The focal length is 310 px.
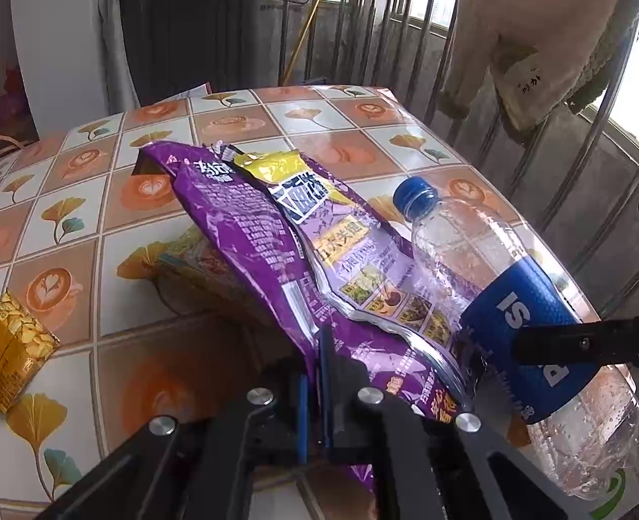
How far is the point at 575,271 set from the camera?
23.52 inches

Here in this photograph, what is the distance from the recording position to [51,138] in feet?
1.038

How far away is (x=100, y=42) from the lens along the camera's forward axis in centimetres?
60.4

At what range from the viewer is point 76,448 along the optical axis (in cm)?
10.5

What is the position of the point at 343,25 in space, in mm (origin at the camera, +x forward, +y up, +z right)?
(1333, 1255, 140)

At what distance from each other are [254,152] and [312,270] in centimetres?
21.0

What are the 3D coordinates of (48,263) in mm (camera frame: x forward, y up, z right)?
(178, -2, -214)

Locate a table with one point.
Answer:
[115, 234]

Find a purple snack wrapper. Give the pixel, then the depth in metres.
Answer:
(257, 245), 0.113 metres

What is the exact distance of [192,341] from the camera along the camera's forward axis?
16.2cm

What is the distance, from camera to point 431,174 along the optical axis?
305 millimetres

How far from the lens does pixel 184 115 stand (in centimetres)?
35.1

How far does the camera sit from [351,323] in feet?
0.434

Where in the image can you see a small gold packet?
[3,356]

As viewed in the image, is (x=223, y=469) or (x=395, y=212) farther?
(x=395, y=212)

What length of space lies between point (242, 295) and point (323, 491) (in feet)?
0.359

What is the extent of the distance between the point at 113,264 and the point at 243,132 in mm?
211

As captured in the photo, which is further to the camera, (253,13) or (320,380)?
(253,13)

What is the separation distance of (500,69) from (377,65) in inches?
31.59
